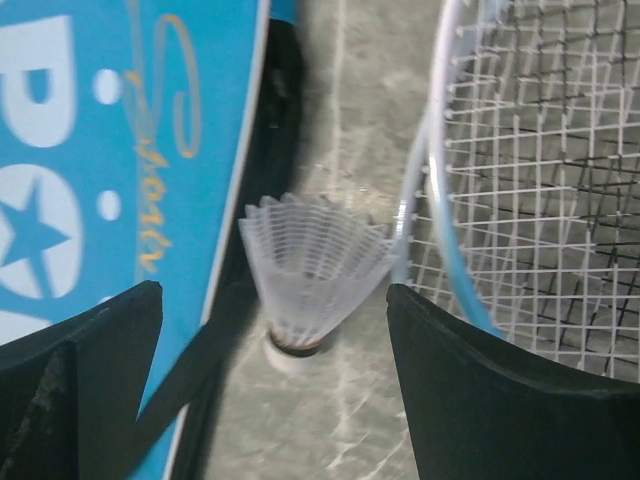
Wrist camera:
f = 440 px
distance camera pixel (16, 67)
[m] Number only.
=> 0.258
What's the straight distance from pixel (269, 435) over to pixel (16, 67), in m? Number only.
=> 0.272
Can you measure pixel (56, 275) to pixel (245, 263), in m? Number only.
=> 0.151
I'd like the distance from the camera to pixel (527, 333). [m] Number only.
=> 0.179
